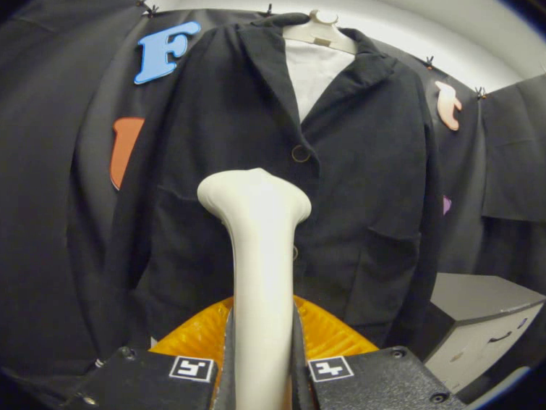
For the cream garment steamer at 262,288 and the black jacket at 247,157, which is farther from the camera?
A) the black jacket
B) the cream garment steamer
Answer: A) the black jacket
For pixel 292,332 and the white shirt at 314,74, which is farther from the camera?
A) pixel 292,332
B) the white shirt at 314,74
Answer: B) the white shirt at 314,74
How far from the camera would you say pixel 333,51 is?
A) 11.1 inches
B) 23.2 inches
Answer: A) 11.1 inches
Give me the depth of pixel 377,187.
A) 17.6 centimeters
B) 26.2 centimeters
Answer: B) 26.2 centimeters
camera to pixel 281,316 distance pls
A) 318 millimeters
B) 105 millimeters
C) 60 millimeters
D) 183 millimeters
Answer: B) 105 millimeters
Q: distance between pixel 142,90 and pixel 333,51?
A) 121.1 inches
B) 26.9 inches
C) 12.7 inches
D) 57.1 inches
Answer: B) 26.9 inches
